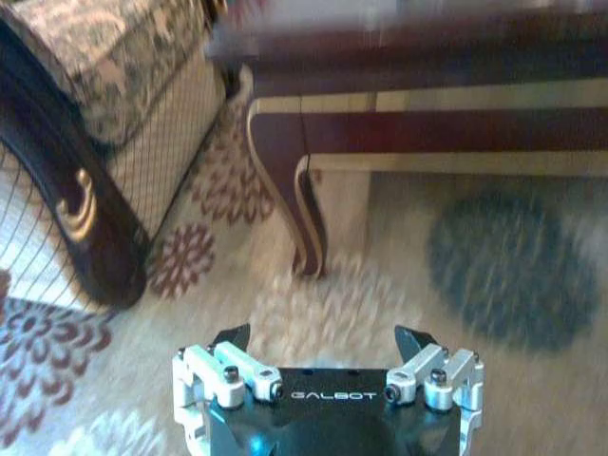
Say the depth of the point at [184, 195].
~103.7 centimeters

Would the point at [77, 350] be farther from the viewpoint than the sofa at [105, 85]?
Yes

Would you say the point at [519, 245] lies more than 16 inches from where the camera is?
Yes

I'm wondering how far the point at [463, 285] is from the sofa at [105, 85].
~86.5 centimeters

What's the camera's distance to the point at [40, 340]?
~81.6 centimeters

